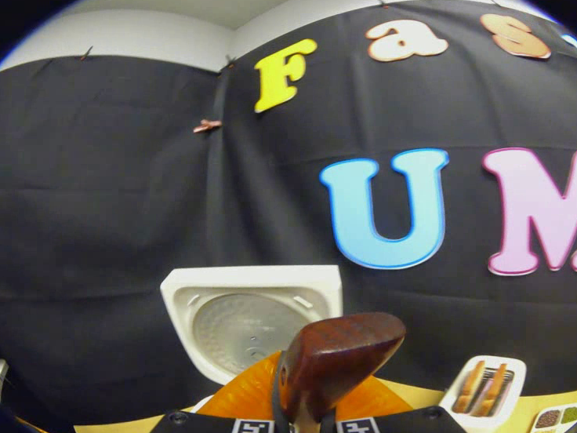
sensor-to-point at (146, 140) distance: 35.4 inches
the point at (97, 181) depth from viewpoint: 30.0 inches
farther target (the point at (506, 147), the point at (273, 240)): the point at (273, 240)
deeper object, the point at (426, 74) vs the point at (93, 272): the point at (93, 272)
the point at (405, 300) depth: 19.8 inches
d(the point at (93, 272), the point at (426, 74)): 51.1 inches
